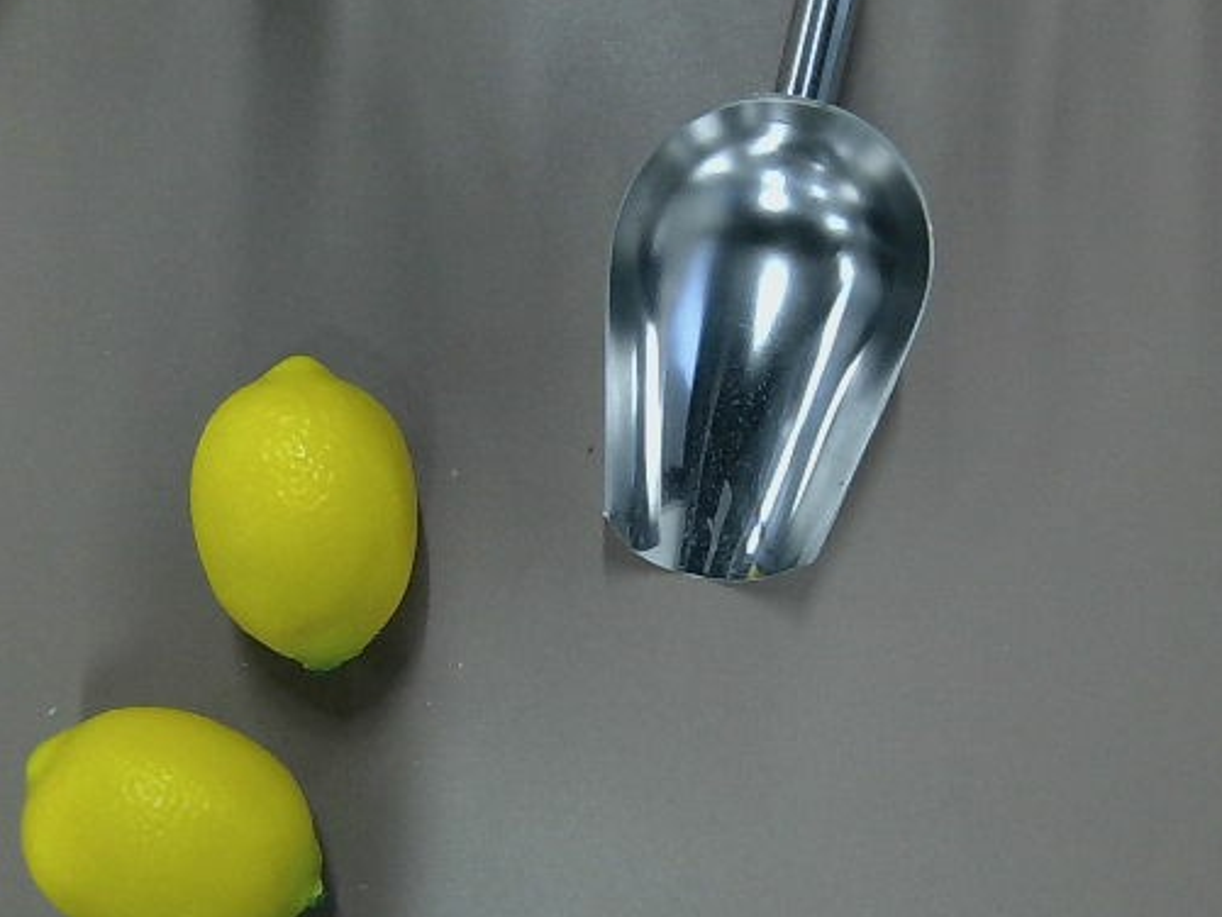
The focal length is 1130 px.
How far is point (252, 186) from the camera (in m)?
0.377
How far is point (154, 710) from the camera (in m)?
0.339
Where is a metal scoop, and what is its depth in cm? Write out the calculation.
Location: (771, 254)
Opposite edges: (752, 576), (783, 55)
Apparent size = √((783 − 752)² + (576 − 55)²) = 522 px
True size ≈ 16.0 cm
Distance from the camera = focal length × true size ÷ apparent size = 1130 × 16.0 ÷ 522 = 34.6 cm
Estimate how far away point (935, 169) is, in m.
0.381
